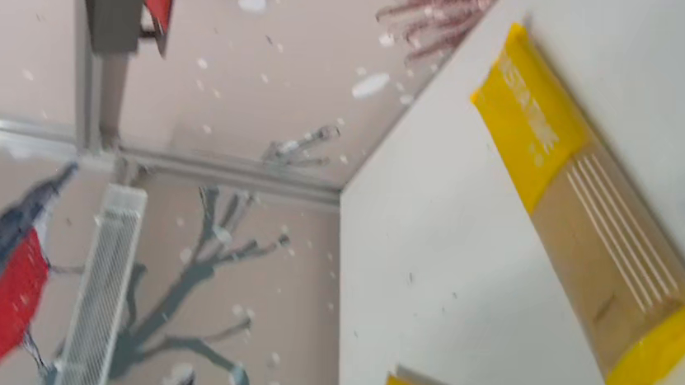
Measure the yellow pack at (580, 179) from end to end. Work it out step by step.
True size: about 29.3 cm
Opposite edges: (512, 29), (668, 371)
Size in the image = sqrt((668 - 512)^2 + (371 - 29)^2) = 376 px
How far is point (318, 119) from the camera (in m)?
0.85
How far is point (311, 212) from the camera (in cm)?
98.5
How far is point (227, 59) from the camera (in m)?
0.75
